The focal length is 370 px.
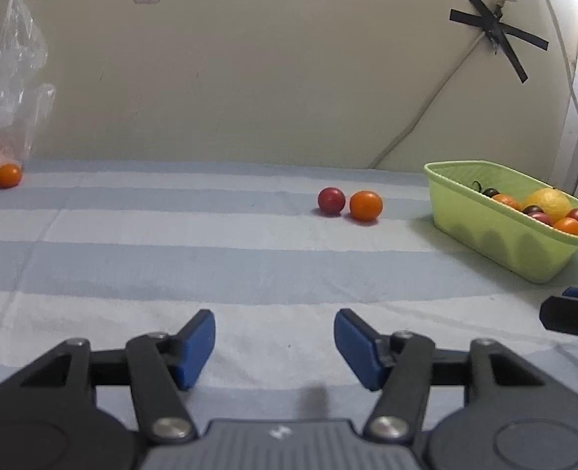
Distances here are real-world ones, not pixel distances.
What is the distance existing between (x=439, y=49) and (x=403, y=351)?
50.1 cm

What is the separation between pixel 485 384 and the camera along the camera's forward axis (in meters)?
0.068

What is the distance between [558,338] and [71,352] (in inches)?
10.48

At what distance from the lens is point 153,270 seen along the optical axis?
22.1cm

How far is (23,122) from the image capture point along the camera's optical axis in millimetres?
333

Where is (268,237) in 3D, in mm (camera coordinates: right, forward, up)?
(-15, 276, -2)

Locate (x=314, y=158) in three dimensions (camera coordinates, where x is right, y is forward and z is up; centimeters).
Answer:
(3.5, 49.5, 10.3)

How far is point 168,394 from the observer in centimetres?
6.8

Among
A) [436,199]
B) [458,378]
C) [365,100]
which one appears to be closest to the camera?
[458,378]

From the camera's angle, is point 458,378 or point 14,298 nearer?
point 458,378

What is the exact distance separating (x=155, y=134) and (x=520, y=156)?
0.606m

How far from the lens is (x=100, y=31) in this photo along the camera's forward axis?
1.158 feet

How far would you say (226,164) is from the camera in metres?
0.449

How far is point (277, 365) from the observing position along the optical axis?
0.547 feet

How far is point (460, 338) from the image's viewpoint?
19.3cm

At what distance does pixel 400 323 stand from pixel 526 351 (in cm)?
8.5

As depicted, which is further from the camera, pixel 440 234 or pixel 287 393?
pixel 440 234

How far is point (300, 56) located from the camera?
16.70 inches

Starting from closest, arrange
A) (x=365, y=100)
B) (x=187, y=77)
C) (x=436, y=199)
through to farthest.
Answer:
1. (x=436, y=199)
2. (x=187, y=77)
3. (x=365, y=100)

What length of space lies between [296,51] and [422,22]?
0.188 meters

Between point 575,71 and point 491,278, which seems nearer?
point 491,278

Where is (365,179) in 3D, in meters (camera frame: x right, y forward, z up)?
(0.097, 0.457, 0.070)

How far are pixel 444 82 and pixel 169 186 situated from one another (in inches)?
16.12
